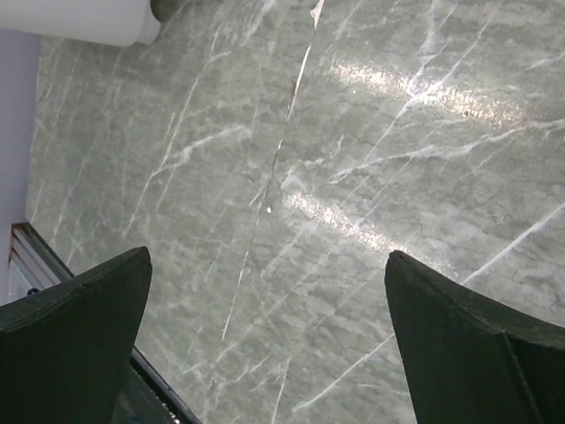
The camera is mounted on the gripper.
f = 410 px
Prompt: The spot at pixel <151, 369> and the spot at pixel <89, 410>: which of them is farther from the lens?
Response: The spot at pixel <151, 369>

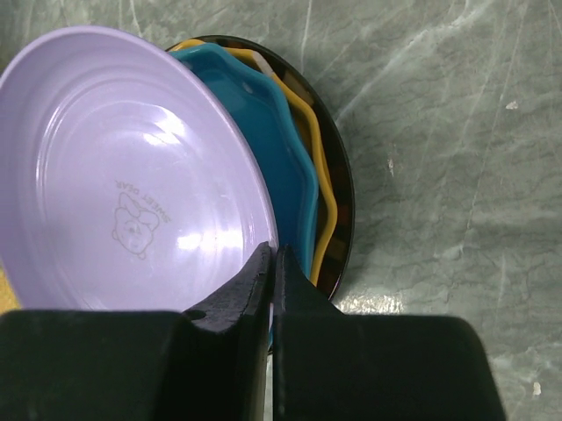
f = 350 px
Prompt: The spot at pixel <15, 277> and the spot at pixel <281, 275>: which of them is farther from the lens?
Response: The spot at pixel <15, 277>

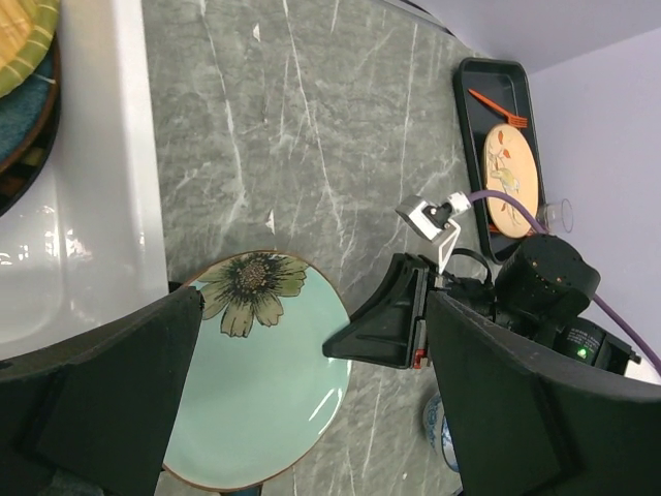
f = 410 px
Prompt: The spot at pixel <387, 160> and the spot at pixel <316, 297>: which of them is farther from the lens?
Response: The spot at pixel <387, 160>

